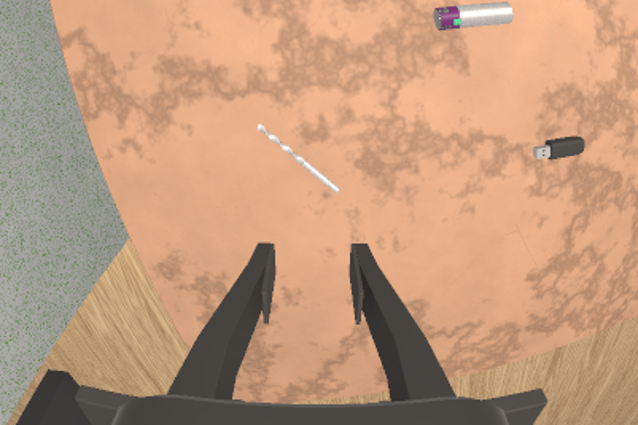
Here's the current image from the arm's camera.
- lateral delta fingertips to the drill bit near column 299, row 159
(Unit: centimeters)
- Left by 0.9 centimeters
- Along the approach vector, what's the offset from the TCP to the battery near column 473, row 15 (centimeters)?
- 7.7 centimeters
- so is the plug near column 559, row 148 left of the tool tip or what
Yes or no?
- No
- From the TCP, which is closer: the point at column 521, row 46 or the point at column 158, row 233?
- The point at column 158, row 233
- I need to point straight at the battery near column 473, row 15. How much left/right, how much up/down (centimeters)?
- Right by 9.6 centimeters, up by 11.6 centimeters
